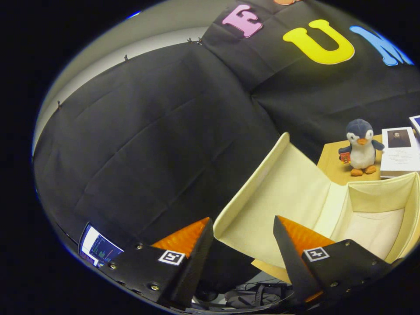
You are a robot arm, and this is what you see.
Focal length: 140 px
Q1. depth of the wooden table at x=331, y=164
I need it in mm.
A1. 512 mm.

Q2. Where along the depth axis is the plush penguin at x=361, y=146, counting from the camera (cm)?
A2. 27.2 cm.

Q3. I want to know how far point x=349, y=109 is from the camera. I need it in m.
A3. 0.444 m.

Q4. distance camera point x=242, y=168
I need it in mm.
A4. 796 mm.

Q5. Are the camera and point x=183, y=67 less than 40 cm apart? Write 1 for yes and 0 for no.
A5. 0

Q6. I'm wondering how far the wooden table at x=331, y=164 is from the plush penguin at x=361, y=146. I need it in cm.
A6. 27.1 cm.

